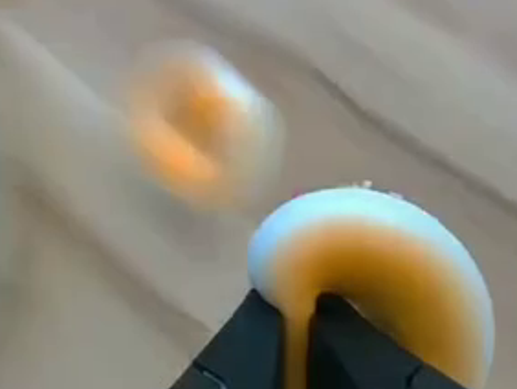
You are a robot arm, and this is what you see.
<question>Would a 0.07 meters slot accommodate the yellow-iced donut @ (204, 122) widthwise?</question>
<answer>yes</answer>
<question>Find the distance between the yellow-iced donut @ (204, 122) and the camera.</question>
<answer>about 21.0 centimeters</answer>
